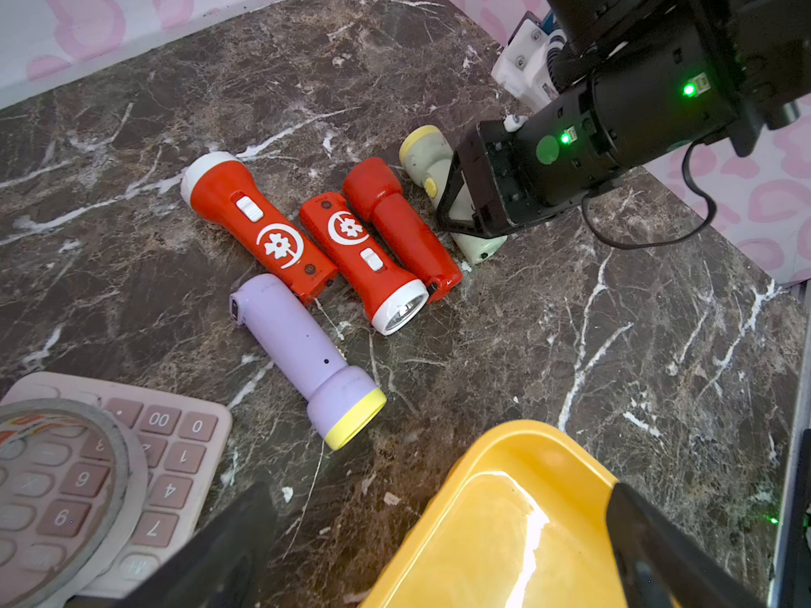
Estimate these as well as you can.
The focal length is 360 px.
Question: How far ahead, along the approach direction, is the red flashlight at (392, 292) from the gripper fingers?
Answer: Around 162 millimeters forward.

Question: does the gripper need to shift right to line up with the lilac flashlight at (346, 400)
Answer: no

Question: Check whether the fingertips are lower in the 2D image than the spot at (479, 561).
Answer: No.

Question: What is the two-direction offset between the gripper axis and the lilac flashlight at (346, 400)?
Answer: Move 58 millimeters left and 62 millimeters down.

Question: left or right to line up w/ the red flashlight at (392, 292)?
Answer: Going by the photo, left.

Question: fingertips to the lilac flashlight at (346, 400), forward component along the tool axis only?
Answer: Looks like 105 millimeters.

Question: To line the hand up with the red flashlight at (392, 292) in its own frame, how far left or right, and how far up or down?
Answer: Move the gripper 34 millimeters left and 22 millimeters down.

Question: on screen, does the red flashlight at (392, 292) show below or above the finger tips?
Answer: The red flashlight at (392, 292) appears above the finger tips in the picture.

